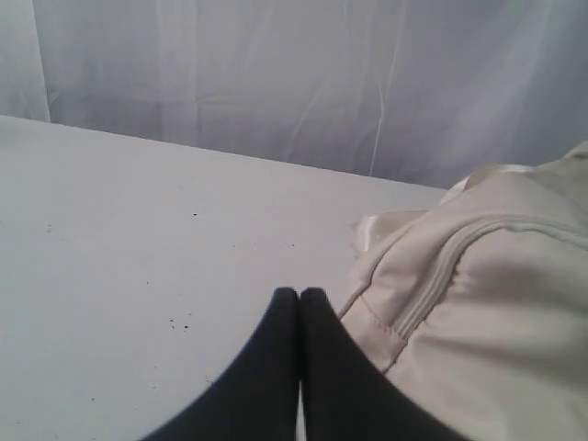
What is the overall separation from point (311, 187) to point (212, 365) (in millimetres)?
376

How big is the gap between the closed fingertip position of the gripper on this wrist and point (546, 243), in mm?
164

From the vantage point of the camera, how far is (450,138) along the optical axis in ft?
2.44

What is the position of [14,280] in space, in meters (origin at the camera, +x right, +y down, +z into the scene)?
(-0.238, 0.069, 0.391)

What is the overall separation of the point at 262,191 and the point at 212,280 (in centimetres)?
22.7

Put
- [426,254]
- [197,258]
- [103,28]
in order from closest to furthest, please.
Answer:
[426,254]
[197,258]
[103,28]

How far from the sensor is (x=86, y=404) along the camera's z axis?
0.30 metres

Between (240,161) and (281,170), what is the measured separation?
70 mm

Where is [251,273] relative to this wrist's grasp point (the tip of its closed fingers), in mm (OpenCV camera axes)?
(-44, 42, 338)

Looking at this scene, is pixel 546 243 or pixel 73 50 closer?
pixel 546 243

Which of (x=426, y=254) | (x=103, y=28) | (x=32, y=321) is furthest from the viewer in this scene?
(x=103, y=28)

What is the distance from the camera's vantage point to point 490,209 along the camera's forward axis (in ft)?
0.84

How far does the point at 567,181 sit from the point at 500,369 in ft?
0.40

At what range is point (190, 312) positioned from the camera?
15.40 inches

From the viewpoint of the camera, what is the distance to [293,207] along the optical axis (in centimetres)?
61.3

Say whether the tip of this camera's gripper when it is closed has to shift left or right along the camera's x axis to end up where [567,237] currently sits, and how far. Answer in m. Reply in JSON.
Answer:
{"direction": "right", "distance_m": 0.133}

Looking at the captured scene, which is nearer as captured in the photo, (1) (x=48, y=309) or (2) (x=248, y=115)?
(1) (x=48, y=309)

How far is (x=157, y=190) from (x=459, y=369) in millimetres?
432

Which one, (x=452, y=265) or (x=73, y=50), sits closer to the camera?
(x=452, y=265)

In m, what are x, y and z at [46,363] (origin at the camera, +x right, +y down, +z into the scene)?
(-0.173, 0.114, 0.320)

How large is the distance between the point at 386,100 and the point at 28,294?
0.57 metres

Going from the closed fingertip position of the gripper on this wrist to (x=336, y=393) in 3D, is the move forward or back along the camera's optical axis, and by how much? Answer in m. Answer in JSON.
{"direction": "back", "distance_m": 0.049}

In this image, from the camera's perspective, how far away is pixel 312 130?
2.520ft

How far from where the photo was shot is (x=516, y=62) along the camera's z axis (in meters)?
0.68

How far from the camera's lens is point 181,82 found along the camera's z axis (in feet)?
2.45

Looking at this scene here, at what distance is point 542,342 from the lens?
0.25 m

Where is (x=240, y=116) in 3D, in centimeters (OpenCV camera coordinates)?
(-8.9, -14.2, 76.6)
